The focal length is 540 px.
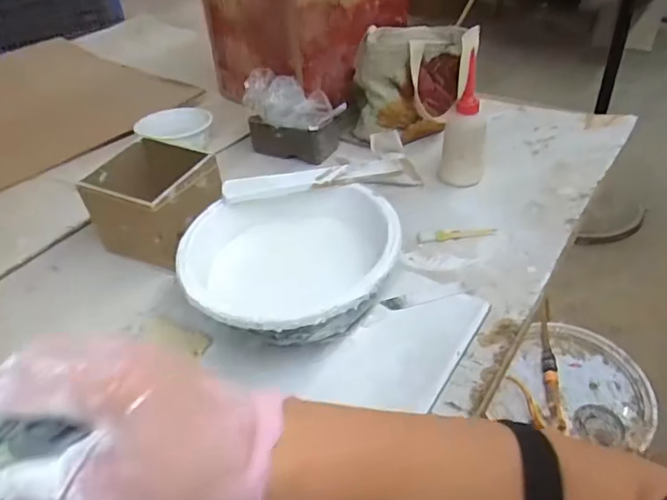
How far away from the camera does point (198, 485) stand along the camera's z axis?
229mm

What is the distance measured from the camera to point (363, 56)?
0.787 metres

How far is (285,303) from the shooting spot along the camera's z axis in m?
0.568

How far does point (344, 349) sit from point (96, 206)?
33.4 centimetres

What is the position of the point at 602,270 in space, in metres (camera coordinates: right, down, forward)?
(0.857, 0.066, 1.657)

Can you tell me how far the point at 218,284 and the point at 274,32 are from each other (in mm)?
443

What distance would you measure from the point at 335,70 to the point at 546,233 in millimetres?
442

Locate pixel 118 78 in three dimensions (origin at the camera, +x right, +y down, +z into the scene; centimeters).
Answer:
(-41.7, -33.4, 107.7)

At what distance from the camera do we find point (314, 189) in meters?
0.610

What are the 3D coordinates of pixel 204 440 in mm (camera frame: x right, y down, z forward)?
(-54, 81, 232)

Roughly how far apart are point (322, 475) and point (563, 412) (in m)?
0.764

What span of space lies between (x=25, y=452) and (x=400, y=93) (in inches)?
27.34

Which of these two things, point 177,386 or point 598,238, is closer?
point 177,386

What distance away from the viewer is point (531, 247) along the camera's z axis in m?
0.625

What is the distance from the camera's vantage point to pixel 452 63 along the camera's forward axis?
0.785 m

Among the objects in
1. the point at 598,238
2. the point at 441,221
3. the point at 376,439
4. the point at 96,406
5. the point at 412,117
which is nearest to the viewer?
the point at 96,406

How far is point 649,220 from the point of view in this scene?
1.563 meters

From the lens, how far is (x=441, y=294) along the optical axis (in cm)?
56.6

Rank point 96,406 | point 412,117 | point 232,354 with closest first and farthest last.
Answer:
point 96,406 < point 232,354 < point 412,117

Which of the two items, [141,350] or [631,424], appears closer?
[141,350]

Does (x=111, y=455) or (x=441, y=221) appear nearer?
(x=111, y=455)

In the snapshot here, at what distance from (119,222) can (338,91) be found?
438mm

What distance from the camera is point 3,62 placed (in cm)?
107.9
